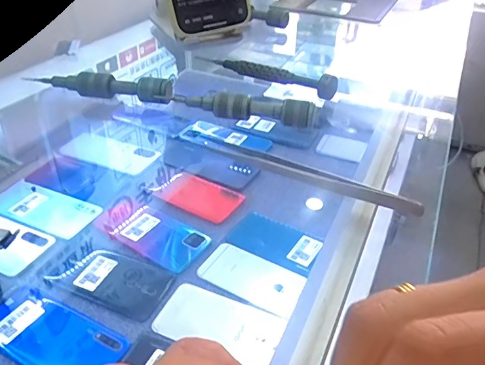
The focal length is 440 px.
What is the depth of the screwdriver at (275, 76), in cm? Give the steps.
Edges: (195, 56), (333, 96)
True size parallel to the image plane ≈ 11.2 cm
Size in the image = √((333 − 195)² + (96 − 56)²) = 144 px
Depth = focal length × true size ÷ size in the image = 440 × 11.2 ÷ 144 = 34.2 cm
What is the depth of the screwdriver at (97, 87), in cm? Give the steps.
Edges: (24, 78), (173, 91)
True size parallel to the image plane ≈ 10.7 cm
Size in the image = √((173 − 24)² + (91 − 78)²) = 150 px
Depth = focal length × true size ÷ size in the image = 440 × 10.7 ÷ 150 = 31.4 cm
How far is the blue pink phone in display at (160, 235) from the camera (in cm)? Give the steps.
Edges: (105, 211), (196, 258)
True size parallel to the image plane ≈ 13.9 cm
Size in the image = √((196 − 105)² + (258 − 211)²) = 102 px
Depth = focal length × true size ÷ size in the image = 440 × 13.9 ÷ 102 = 60.0 cm
